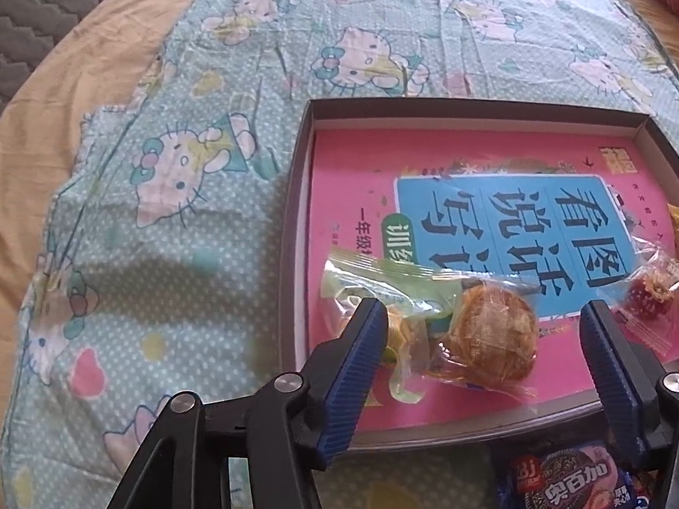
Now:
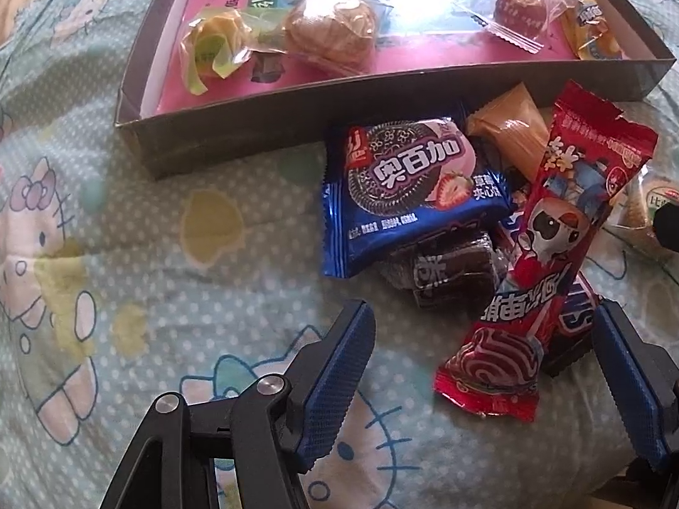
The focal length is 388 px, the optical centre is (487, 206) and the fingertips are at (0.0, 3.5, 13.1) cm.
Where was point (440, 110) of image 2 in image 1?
[593, 432]
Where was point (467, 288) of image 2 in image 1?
out of view
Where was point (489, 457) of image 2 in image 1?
out of view
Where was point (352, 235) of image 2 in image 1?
out of view
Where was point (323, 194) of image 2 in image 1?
[500, 502]
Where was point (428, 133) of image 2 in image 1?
[586, 460]
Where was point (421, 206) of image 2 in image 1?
out of view
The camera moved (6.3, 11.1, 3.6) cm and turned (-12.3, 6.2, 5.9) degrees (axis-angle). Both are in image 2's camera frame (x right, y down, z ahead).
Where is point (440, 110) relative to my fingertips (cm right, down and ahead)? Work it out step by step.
Same point in image 1: (593, 432)
Lens distortion: too large to triangulate
Depth by eye: about 17.1 cm
Right of the camera: about -2.1 cm
Down from the camera: about -4.4 cm
From the fingertips = (right, down, depth) - fingertips = (-2.1, -4.4, 17.1) - (0.0, 3.5, 13.1) = (-2.1, -7.9, 4.0) cm
Between the fingers? no
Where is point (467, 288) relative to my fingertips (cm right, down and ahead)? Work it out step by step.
Same point in image 1: out of view, so can't triangulate
Depth by eye: about 13.3 cm
Right of the camera = (x - centre x) * depth / focal length = (467 - 487) * 13.3 / 388 = -0.7 cm
Down from the camera = (y - centre y) * depth / focal length = (288 - 206) * 13.3 / 388 = 2.8 cm
From the fingertips = (right, down, depth) - fingertips = (-0.7, 2.8, 13.3) - (0.0, 3.5, 13.1) = (-0.7, -0.7, 0.2) cm
Between the fingers? yes
